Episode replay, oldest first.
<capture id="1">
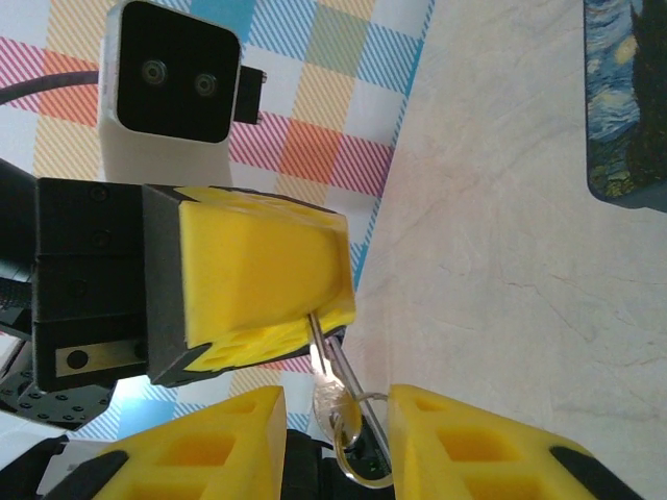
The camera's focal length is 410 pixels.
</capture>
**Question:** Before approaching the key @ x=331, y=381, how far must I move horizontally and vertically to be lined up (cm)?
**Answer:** 0.1 cm to the left, 0.3 cm up

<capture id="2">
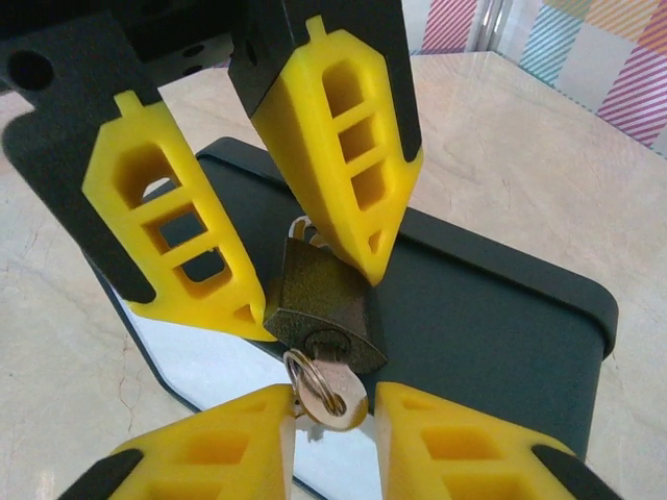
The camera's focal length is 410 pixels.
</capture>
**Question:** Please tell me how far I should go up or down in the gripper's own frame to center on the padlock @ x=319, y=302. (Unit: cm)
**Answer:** 2.0 cm up

